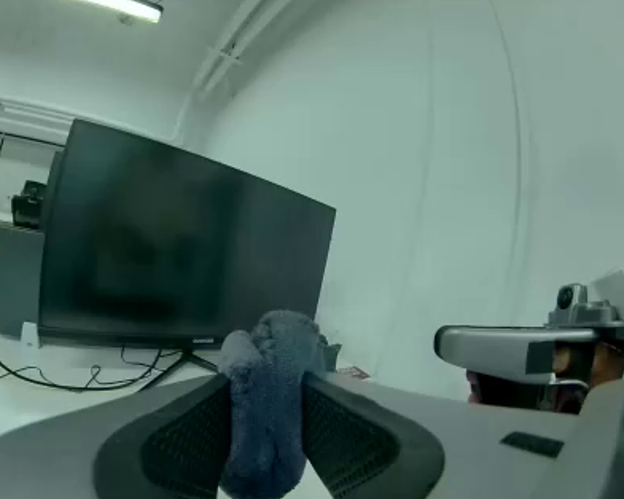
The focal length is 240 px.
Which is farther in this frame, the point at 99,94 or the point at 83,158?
the point at 99,94

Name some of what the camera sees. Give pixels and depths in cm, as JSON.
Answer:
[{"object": "cloth", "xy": [268, 412], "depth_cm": 8.4}, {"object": "monitor", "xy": [172, 252], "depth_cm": 37.4}]

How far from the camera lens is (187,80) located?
2.469 meters

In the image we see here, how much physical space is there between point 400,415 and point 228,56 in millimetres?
2762

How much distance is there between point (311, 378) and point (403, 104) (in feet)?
3.508

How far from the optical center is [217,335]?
449 millimetres

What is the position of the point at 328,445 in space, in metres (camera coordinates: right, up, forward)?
(0.009, -0.070, 0.073)

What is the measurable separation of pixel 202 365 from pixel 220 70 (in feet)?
9.305

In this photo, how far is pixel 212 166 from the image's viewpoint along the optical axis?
0.409m

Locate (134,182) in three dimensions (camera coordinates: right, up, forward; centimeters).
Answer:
(-28.2, 11.4, 31.6)

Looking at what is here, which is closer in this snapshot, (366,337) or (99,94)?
(366,337)

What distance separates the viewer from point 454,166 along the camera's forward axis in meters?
0.700

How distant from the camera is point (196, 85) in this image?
2367 millimetres

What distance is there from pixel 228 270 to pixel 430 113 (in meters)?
0.856

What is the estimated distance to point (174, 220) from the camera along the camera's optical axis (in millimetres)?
370

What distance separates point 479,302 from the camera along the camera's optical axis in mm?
580

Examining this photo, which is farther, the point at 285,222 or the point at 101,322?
the point at 285,222

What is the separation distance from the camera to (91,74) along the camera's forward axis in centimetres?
170.6
